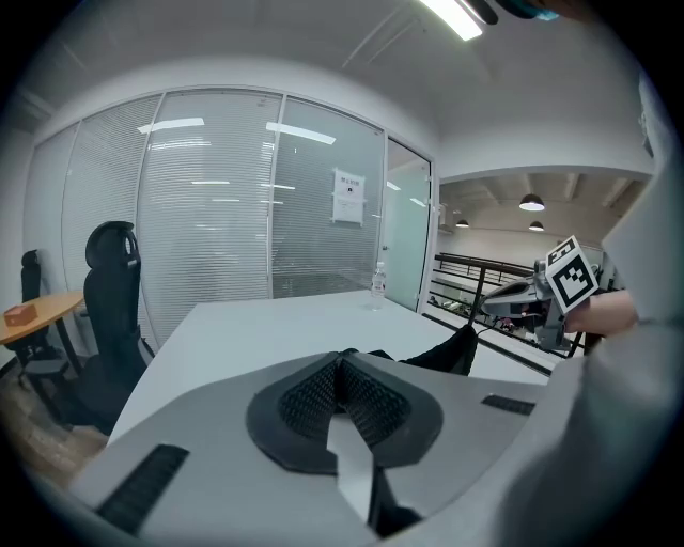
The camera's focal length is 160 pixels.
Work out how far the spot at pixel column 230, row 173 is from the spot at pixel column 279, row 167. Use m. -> about 0.38m
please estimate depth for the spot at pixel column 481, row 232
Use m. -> about 3.24m
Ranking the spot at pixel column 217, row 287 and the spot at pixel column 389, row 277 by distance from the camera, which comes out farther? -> the spot at pixel column 389, row 277
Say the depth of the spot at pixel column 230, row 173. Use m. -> about 0.94m
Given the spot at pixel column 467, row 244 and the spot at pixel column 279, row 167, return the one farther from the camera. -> the spot at pixel column 467, row 244
